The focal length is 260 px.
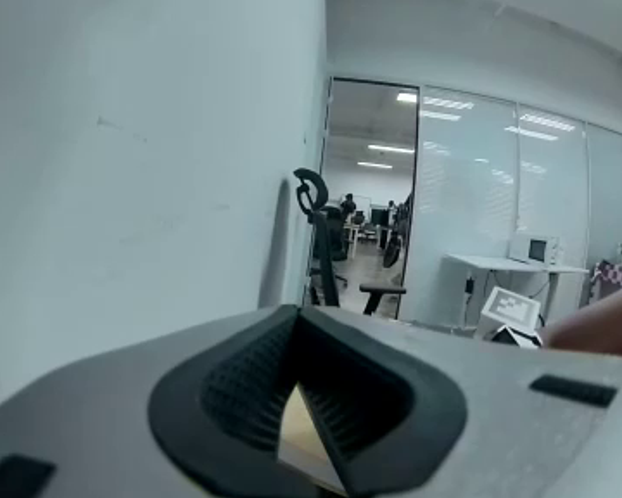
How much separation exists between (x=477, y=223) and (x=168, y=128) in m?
2.704

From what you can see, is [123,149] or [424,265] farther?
[424,265]

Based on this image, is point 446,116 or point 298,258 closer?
point 298,258

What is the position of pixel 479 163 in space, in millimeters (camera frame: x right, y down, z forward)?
(1643, -752, 2186)

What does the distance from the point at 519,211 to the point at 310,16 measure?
260.0 centimetres

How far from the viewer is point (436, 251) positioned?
237.3 cm

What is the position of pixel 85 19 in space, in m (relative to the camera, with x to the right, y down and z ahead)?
(-0.165, -0.153, 0.101)

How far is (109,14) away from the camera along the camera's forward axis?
0.117 m

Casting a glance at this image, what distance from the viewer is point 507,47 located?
1846 millimetres

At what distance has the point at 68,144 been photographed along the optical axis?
0.134 metres

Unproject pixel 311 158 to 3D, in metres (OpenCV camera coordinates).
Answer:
(0.009, -0.650, 1.794)

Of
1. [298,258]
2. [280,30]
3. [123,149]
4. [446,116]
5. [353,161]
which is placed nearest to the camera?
[123,149]

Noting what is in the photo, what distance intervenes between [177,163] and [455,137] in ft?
8.537

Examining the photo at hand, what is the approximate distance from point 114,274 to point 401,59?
9.056ft

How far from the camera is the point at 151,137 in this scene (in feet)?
0.729

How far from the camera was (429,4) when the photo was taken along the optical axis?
180.6 centimetres

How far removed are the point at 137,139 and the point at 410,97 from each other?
8.967 ft

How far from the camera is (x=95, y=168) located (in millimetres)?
166

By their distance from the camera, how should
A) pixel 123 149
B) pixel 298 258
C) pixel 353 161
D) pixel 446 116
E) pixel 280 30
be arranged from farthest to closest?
pixel 353 161
pixel 446 116
pixel 298 258
pixel 280 30
pixel 123 149

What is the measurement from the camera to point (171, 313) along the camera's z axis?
0.336 metres

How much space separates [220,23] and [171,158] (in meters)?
0.224

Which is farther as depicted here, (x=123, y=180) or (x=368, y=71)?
(x=368, y=71)

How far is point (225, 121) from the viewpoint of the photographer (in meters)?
0.383
